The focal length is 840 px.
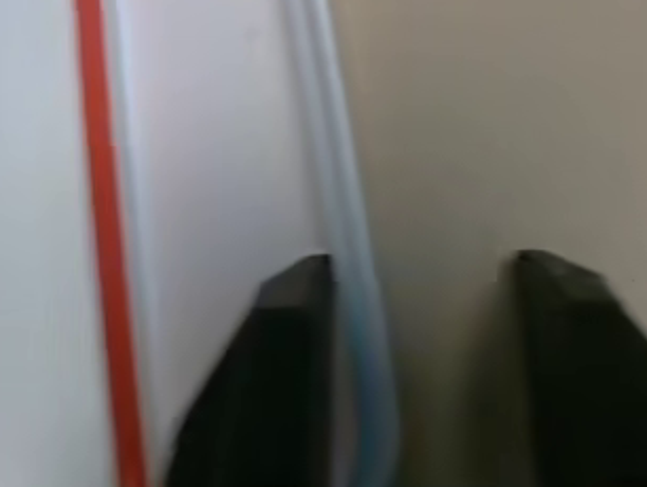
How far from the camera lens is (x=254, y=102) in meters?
0.12

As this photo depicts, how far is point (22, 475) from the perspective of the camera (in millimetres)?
117

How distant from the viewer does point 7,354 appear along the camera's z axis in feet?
0.40

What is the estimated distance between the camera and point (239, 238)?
0.12 meters

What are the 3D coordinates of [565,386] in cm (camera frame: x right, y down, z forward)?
(2.5, 1.5, 8.7)

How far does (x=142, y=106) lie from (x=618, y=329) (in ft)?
0.26

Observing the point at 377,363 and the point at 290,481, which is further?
the point at 377,363

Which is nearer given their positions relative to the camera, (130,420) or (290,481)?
(290,481)

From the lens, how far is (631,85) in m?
0.12

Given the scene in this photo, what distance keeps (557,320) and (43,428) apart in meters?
0.07

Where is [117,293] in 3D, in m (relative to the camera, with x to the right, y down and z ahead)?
(-0.030, 0.007, 0.122)

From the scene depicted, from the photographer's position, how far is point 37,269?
0.411 ft

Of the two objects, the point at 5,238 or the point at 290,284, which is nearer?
the point at 290,284

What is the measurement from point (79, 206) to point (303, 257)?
0.117 feet

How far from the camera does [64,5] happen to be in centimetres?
13.5

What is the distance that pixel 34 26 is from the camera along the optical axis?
135mm

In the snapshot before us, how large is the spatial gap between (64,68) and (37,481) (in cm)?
6.2

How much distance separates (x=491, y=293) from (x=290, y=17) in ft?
0.17

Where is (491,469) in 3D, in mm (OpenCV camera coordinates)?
(23, 31, 115)

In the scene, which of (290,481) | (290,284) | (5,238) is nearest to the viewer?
(290,481)

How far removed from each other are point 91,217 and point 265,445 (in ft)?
0.19

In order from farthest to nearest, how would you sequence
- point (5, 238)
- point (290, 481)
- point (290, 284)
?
point (5, 238) > point (290, 284) > point (290, 481)

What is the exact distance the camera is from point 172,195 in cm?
12.5
